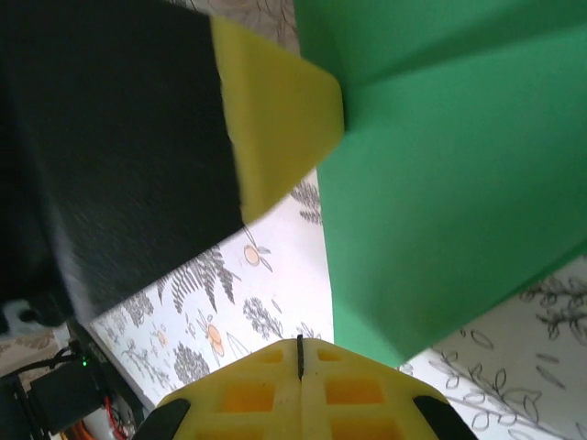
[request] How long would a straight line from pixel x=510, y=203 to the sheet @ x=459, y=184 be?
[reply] Approx. 0.011 metres
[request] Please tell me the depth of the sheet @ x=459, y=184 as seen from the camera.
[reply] Approx. 0.077 metres
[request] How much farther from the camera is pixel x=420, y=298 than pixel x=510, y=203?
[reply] Approx. 0.021 metres
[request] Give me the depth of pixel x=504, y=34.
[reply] Approx. 0.063 metres
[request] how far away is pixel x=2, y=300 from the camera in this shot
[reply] Approx. 0.065 metres
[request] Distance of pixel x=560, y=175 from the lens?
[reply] Approx. 0.063 metres
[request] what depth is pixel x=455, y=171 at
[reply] Approx. 0.076 metres
